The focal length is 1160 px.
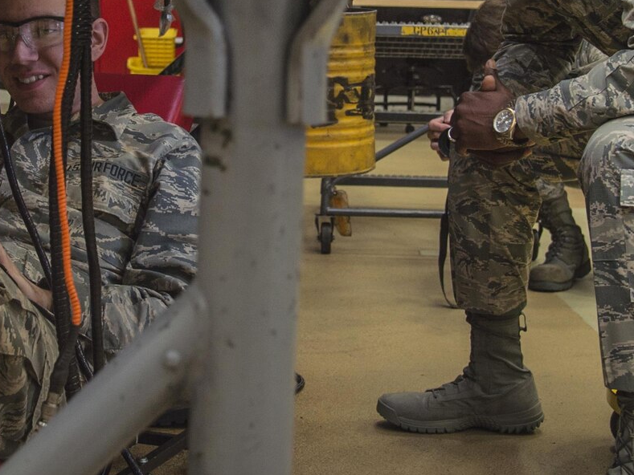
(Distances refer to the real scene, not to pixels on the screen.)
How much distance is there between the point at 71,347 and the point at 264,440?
57 cm

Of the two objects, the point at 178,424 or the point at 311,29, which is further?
the point at 178,424

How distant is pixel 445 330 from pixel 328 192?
939 millimetres

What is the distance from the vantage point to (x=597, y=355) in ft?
9.91

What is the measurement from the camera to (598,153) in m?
1.91

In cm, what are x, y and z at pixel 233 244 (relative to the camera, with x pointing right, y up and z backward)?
(-6, -1, -88)

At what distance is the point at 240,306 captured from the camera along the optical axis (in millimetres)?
887

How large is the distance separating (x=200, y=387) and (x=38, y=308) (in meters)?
0.72

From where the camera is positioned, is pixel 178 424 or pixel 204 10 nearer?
pixel 204 10

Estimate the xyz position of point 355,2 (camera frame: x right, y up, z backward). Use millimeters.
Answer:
(213, 1330, -6603)

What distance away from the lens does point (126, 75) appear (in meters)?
2.39

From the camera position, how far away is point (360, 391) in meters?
2.68

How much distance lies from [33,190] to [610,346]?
957mm

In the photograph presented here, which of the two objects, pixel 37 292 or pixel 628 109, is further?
pixel 628 109

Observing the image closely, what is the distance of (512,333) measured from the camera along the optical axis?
2.44 m

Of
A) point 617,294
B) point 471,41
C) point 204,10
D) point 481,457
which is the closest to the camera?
point 204,10

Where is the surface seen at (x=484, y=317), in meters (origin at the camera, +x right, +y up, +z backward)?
(0.34, -0.16, -2.44)

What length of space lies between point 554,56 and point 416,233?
7.24ft

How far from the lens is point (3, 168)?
6.26 ft

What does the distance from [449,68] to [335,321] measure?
2.97 m

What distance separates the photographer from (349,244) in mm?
4348

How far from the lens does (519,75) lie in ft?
8.03

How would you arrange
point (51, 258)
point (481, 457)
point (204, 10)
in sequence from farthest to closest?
point (481, 457) > point (51, 258) > point (204, 10)
